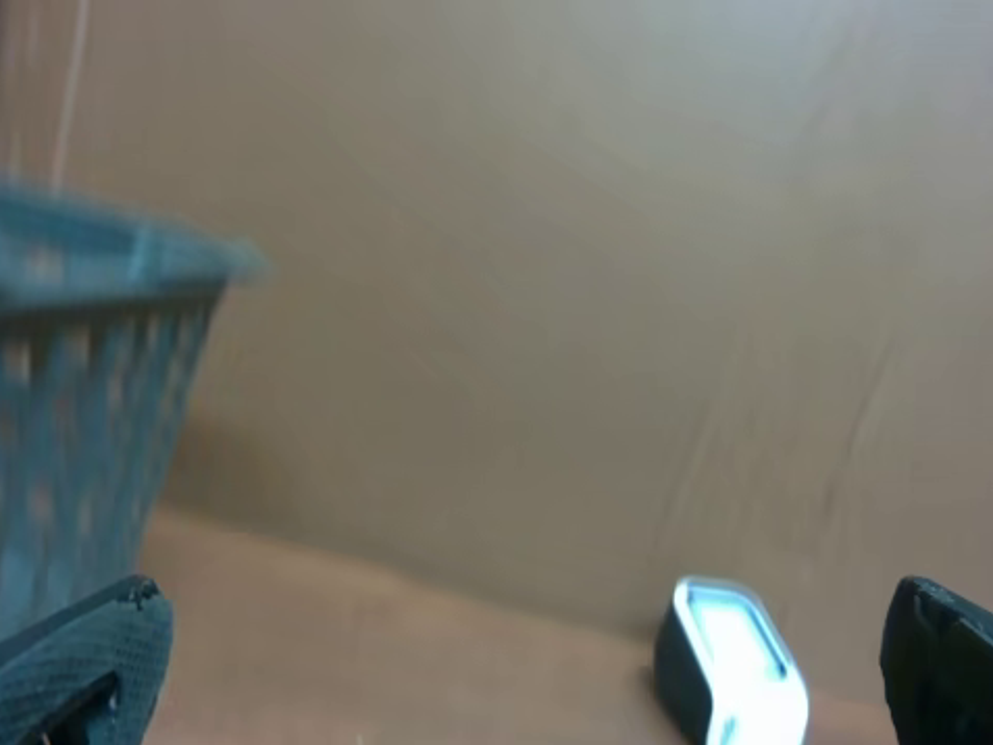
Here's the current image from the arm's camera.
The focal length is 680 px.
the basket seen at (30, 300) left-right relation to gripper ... left
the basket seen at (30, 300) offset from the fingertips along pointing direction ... 13.9 cm
